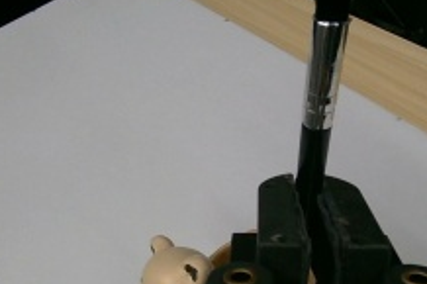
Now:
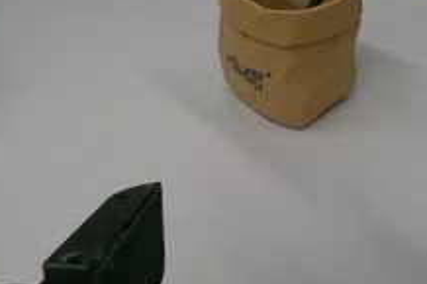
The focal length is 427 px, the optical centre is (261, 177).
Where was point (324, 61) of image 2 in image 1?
out of view
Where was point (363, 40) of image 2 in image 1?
hidden
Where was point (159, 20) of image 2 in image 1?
[140, 206]
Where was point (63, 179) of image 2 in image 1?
out of view
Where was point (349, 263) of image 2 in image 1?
out of view
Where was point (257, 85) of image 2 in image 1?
out of view
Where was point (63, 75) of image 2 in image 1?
out of view
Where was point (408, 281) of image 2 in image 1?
out of view
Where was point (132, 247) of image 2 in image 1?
on the gripper
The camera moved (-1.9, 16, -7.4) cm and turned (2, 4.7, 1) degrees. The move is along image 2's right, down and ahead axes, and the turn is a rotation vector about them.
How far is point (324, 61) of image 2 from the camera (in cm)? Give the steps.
Same point in image 1: out of view, so can't triangulate
Depth by eye: about 22.4 cm
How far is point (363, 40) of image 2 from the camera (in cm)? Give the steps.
Same point in image 1: hidden, so can't triangulate
Depth by eye: about 30.6 cm
